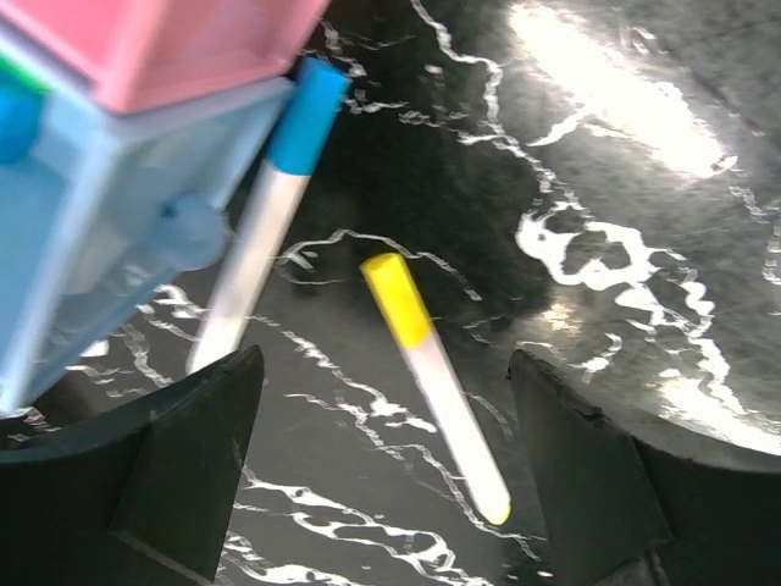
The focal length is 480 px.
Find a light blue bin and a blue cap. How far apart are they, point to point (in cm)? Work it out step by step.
Light blue bin: at (112, 202), depth ≈ 8.0 cm
Blue cap: at (310, 115), depth ≈ 13.1 cm
Offset in the image plane ≈ 4.2 cm
Depth offset = 13.1 - 8.0 = 5.1 cm
Total distance = √(offset in the image plane² + depth offset²) = √(4.2² + 5.1²) = 6.6 cm
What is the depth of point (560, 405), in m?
0.109
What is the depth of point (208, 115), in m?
0.090
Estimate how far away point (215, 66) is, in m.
0.088
